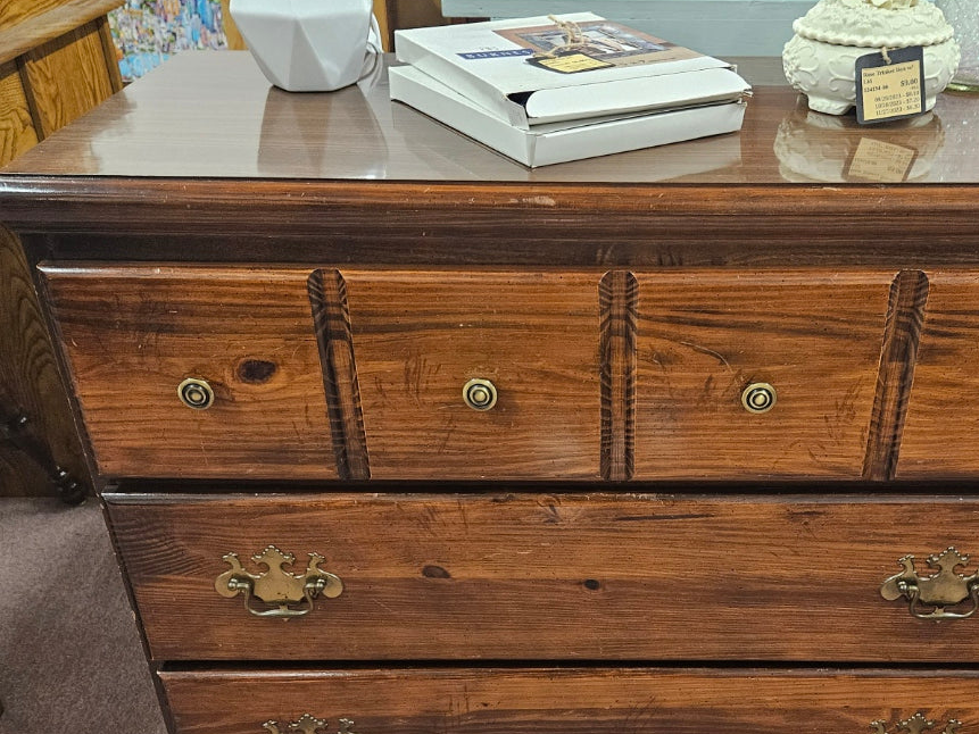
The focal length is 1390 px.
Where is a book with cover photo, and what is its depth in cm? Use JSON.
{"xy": [564, 69], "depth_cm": 115.4}
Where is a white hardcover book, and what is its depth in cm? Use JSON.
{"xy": [559, 133], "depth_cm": 110.4}
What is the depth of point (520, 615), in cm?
126.4
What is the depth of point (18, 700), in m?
1.710
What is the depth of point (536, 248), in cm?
109.3
